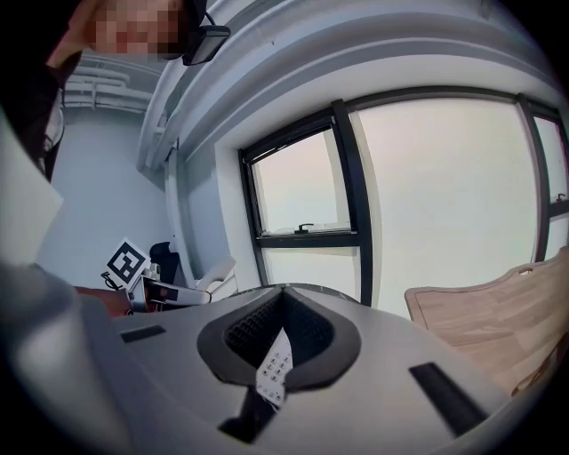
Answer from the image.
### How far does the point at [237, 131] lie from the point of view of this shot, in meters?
It's roughly 0.849 m from the lens.

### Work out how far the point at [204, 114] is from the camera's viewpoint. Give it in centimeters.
78.7 cm.

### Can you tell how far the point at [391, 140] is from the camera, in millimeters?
Roughly 621 mm from the viewpoint.

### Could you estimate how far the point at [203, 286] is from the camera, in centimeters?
It's about 21.6 cm away.

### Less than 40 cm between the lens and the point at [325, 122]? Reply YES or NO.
NO

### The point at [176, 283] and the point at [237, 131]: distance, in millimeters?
About 1634 mm apart.

